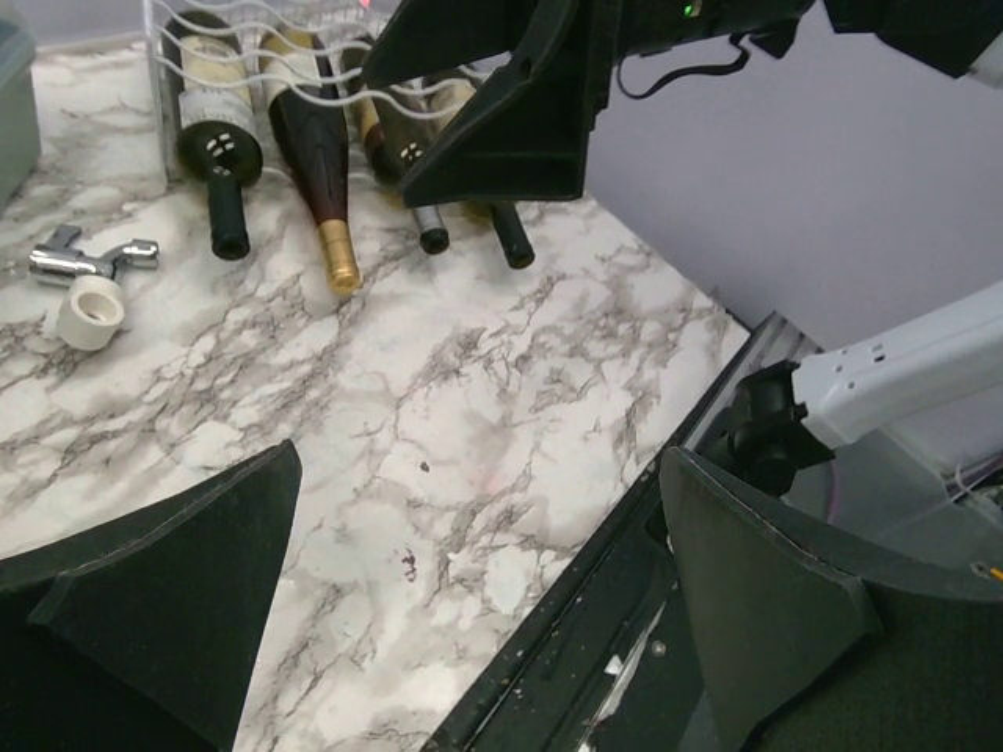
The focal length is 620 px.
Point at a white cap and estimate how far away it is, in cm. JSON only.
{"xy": [91, 312], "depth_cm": 43.8}
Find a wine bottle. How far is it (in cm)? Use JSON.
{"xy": [510, 227], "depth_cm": 63.1}
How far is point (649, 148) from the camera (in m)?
0.778
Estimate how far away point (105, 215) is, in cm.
52.9
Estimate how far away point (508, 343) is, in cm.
61.5
